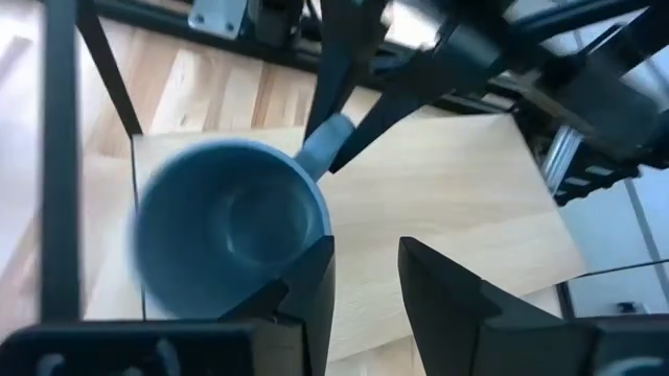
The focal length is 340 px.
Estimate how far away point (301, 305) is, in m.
0.062
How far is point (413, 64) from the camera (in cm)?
13.2
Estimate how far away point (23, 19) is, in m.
0.314
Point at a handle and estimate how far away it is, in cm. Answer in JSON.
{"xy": [321, 146], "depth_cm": 15.7}
